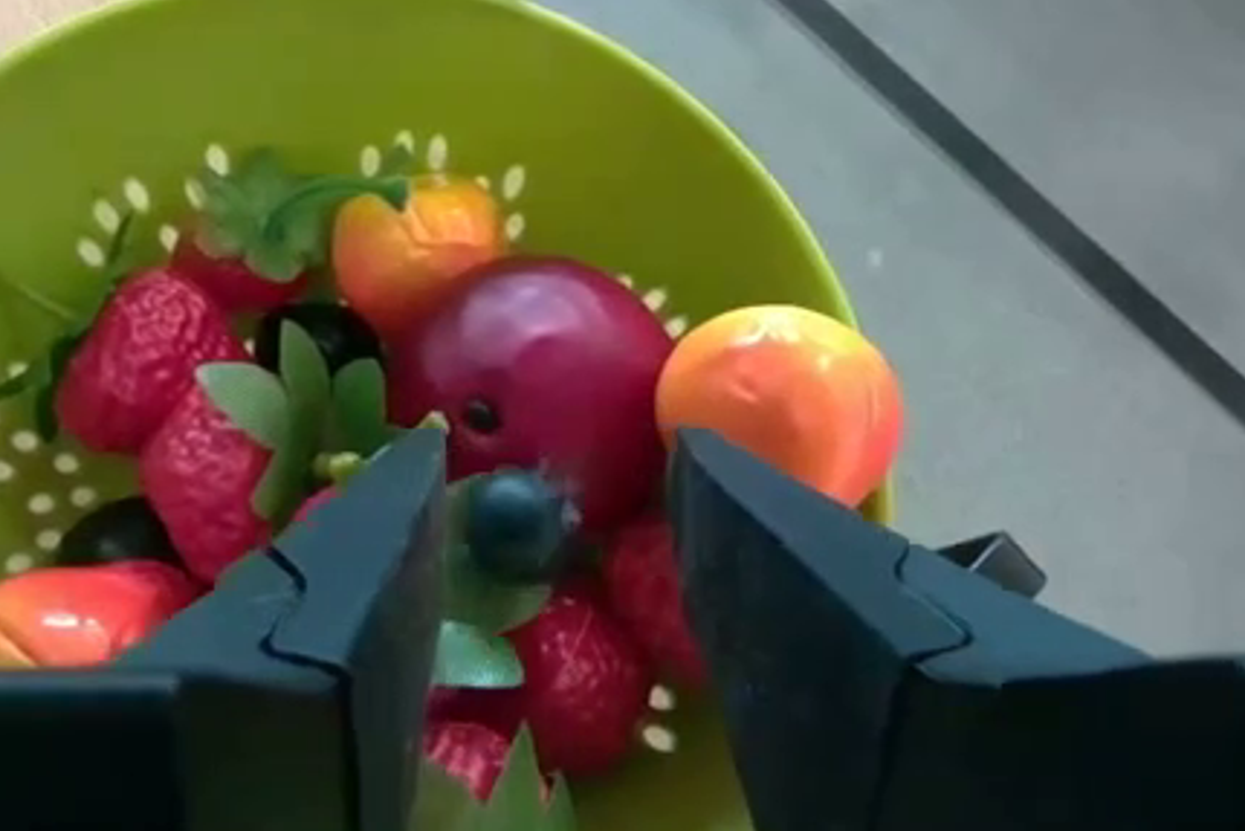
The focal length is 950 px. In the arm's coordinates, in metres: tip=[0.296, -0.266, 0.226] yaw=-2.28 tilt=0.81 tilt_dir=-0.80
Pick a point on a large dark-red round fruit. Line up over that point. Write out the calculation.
Large dark-red round fruit: pixel (545, 363)
Where the gripper would land: (557, 508)
Offset right in the image ≈ 0.000 m
Offset up in the image ≈ 0.021 m
Image right, in the arm's axes = (cos(yaw), sin(yaw)) = (cos(-2.28), sin(-2.28)) = (-0.651, -0.759)
Image up, in the arm's axes = (-sin(yaw), cos(yaw)) = (0.759, -0.651)
Move = offset right × image right + offset up × image up = 0.000 × (-0.651, -0.759) + 0.021 × (0.759, -0.651) = (0.016, -0.014) m
Goal = tip + move = (0.296, -0.266) + (0.016, -0.014) = (0.312, -0.280) m
Distance to move = √(0.016² + (-0.014)²) = 0.021 m
Already lined up (within 0.02 m)? 0.021 ≥ 0.02, so no
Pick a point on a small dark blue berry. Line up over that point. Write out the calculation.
Small dark blue berry: pixel (516, 522)
Where the gripper would land: (557, 508)
Offset right in the image ≈ -0.004 m
Offset up in the image ≈ -0.002 m
Image right, in the arm's axes = (cos(yaw), sin(yaw)) = (cos(-2.28), sin(-2.28)) = (-0.651, -0.759)
Image up, in the arm's axes = (-sin(yaw), cos(yaw)) = (0.759, -0.651)
Move = offset right × image right + offset up × image up = -0.004 × (-0.651, -0.759) + (-0.002) × (0.759, -0.651) = (0.001, 0.004) m
Goal = tip + move = (0.296, -0.266) + (0.001, 0.004) = (0.297, -0.262) m
Distance to move = √(0.001² + 0.004²) = 0.004 m
Already lined up (within 0.02 m)? 0.004 < 0.02, so yes
